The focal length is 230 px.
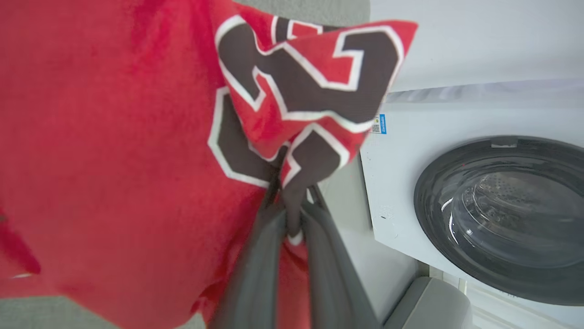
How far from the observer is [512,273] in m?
0.58

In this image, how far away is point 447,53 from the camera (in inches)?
21.46

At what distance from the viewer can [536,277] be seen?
541 mm

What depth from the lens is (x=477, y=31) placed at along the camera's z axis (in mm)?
467

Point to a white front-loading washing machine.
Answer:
(397,183)

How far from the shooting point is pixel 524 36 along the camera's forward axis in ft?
1.41

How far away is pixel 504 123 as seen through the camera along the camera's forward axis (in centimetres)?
44.8

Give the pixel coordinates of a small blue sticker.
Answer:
[382,123]

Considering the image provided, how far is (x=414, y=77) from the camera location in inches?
24.98

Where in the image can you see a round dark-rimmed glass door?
[502,215]
